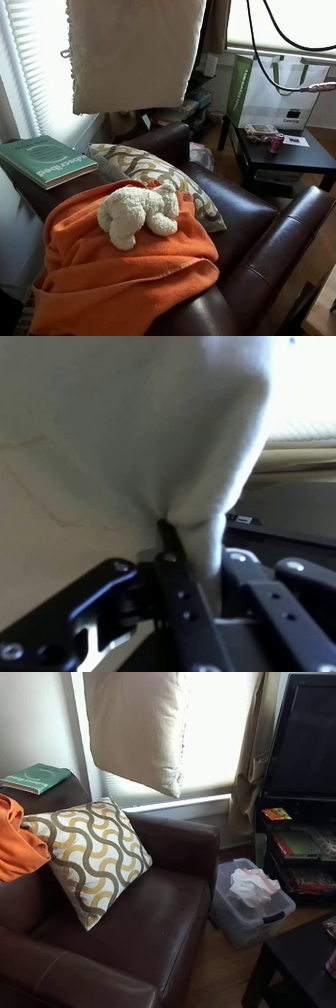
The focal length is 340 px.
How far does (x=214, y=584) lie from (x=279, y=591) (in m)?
0.030

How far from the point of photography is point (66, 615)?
0.092 metres

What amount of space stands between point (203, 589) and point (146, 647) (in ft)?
0.151

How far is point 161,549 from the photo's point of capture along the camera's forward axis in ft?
0.463

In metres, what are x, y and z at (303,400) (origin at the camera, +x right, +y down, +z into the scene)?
(0.283, -0.220, 0.778)

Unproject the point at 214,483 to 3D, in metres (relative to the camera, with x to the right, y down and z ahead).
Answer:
(0.016, -0.007, 0.127)

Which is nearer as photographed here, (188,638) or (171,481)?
(188,638)

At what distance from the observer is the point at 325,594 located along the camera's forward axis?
0.114 m

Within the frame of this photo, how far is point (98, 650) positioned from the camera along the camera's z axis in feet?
0.348

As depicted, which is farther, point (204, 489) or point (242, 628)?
point (204, 489)

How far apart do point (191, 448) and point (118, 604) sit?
0.063 m

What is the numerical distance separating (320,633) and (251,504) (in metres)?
0.941

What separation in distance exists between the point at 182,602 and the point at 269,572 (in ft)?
0.149

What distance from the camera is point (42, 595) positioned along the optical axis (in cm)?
17.1

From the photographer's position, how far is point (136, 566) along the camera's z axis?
12.0 centimetres

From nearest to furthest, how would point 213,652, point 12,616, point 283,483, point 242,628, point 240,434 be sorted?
point 213,652
point 242,628
point 240,434
point 12,616
point 283,483

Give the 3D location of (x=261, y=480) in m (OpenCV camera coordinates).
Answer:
(0.237, -0.061, 0.930)

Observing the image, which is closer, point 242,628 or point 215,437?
point 242,628

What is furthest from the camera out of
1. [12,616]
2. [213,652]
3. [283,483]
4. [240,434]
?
[283,483]

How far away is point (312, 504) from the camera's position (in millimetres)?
910

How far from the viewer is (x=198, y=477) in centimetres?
13.2

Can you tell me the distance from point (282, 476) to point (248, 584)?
32.61 inches

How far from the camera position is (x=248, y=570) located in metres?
0.122
